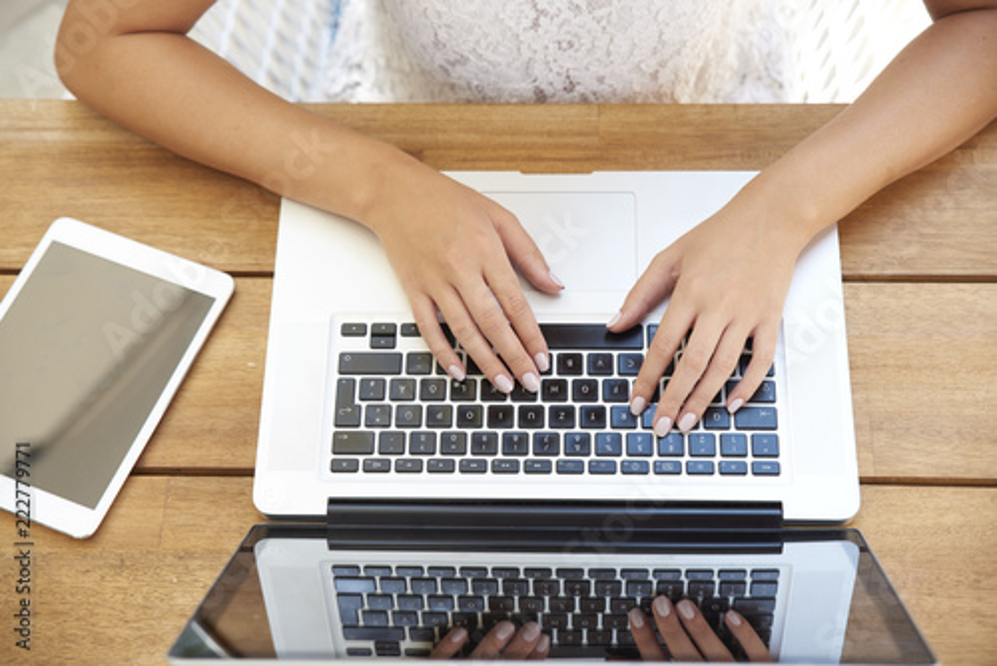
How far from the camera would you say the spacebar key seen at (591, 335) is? ~79.7cm
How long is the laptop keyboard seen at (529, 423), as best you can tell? ~27.4cm
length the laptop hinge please ~27.2cm
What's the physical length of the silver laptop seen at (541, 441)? ~36.4cm
